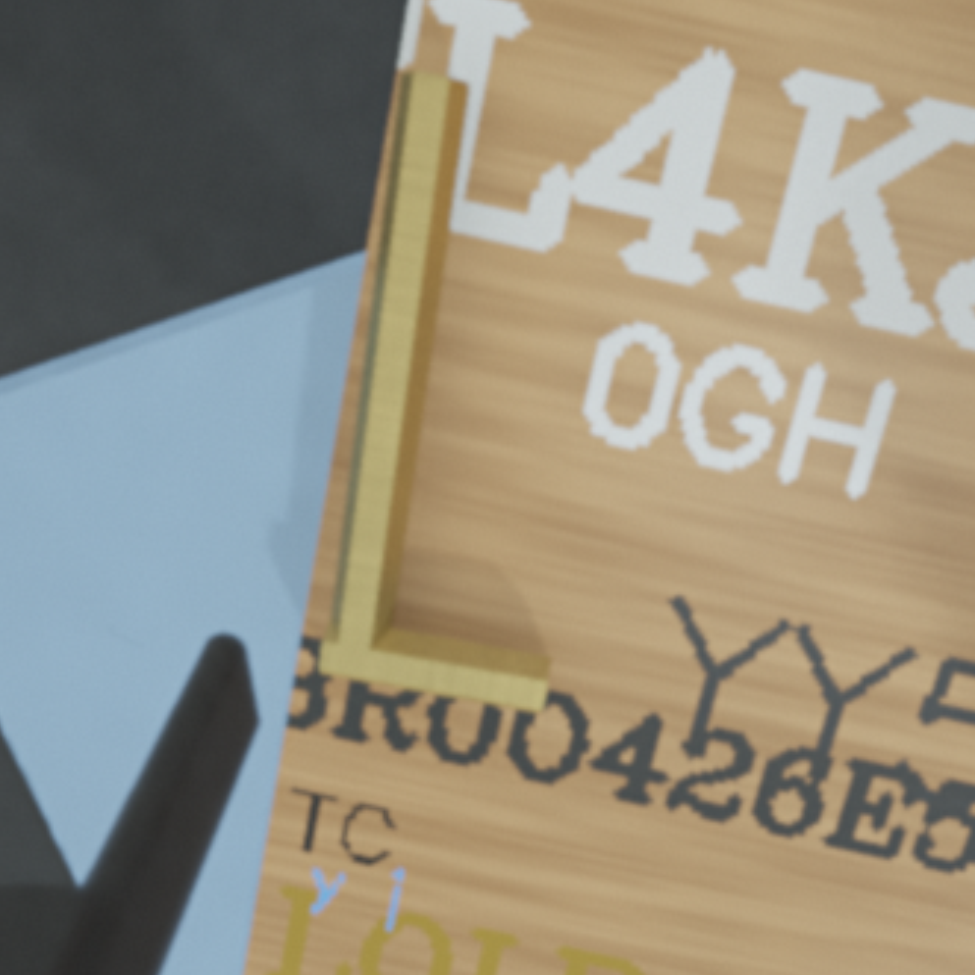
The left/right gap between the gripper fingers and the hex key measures 3 centimetres left.
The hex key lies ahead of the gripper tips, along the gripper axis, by 5 centimetres.
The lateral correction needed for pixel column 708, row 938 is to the right.
